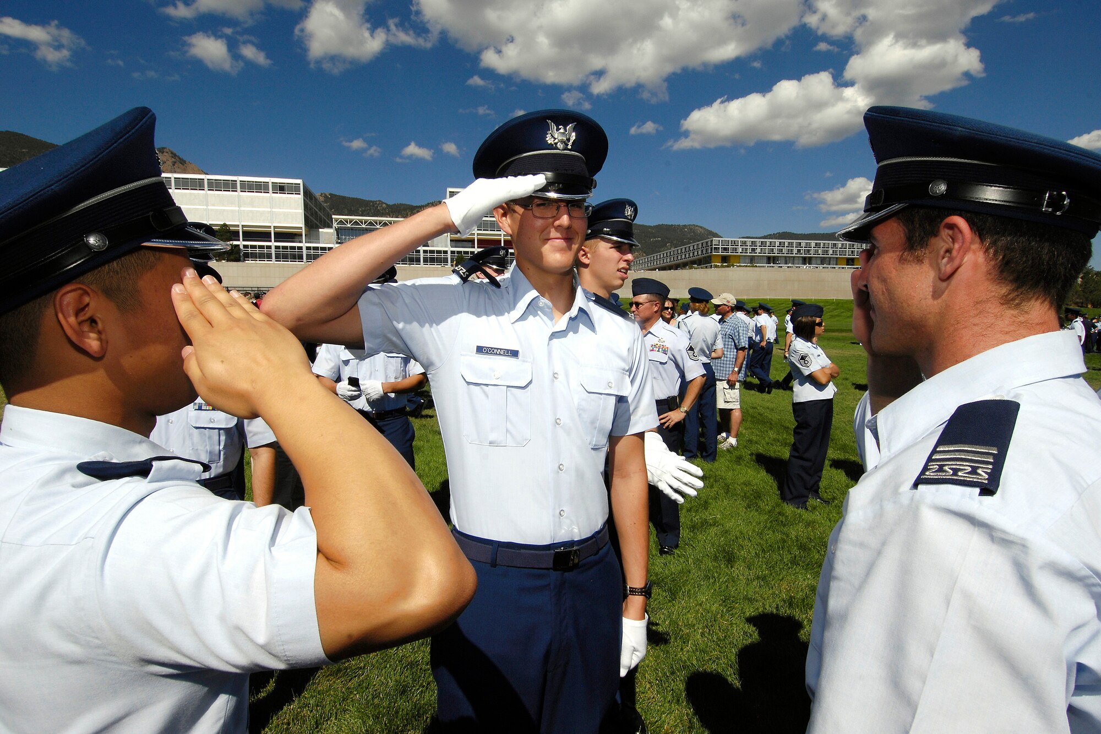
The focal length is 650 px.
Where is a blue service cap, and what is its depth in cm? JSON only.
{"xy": [546, 152], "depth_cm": 140.0}
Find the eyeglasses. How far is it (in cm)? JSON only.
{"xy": [556, 208], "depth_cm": 136.1}
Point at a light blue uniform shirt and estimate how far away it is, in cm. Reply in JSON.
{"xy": [517, 398], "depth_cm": 132.2}
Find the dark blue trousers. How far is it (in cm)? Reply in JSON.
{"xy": [533, 649], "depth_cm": 125.5}
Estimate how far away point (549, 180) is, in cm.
135.1
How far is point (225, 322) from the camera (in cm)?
73.1
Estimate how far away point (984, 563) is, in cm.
68.6
